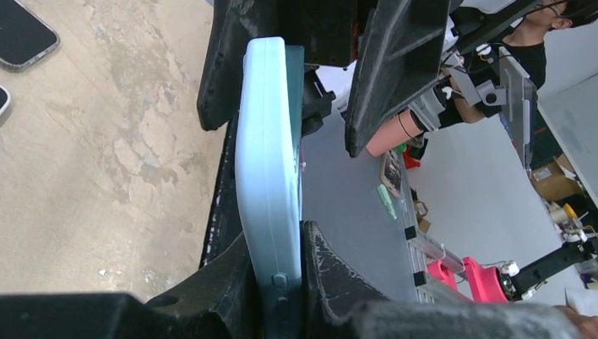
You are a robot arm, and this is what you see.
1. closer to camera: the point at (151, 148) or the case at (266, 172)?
Looks like the case at (266, 172).
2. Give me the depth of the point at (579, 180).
Close to 2.505 meters.
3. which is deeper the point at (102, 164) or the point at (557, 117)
It would be the point at (557, 117).
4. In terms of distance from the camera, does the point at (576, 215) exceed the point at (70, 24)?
yes
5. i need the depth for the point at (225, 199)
I'd say 0.482 meters.
